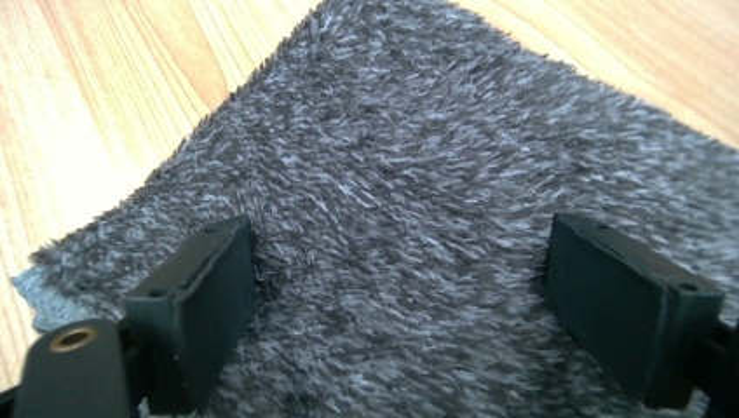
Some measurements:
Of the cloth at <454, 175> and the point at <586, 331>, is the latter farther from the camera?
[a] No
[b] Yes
a
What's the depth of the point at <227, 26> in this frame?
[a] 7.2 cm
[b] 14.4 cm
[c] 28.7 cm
b
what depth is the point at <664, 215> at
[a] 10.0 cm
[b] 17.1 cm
a
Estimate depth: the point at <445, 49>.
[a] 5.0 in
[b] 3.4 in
a
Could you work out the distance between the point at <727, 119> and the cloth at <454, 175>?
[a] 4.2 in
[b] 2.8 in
a
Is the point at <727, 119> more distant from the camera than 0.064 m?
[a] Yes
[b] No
a
